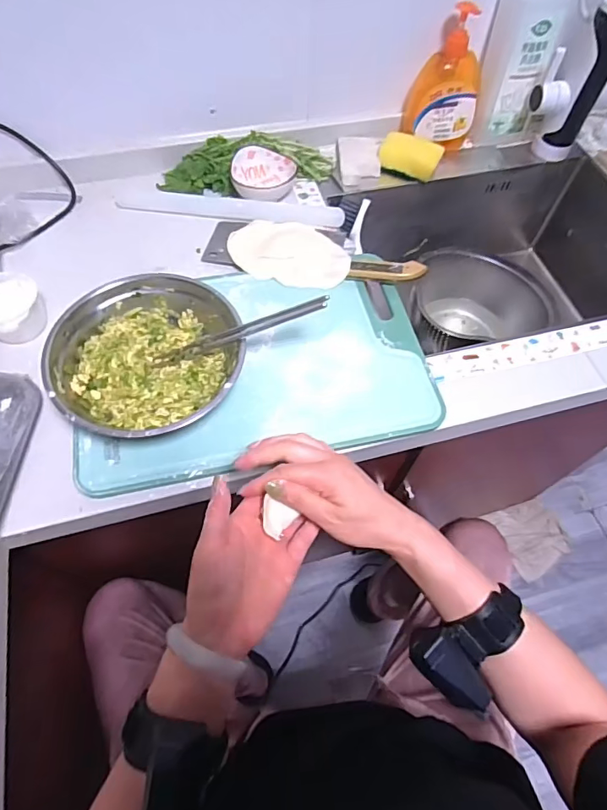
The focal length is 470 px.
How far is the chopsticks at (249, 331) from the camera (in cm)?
50.4
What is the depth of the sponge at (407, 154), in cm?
71.3
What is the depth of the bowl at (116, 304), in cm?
50.7
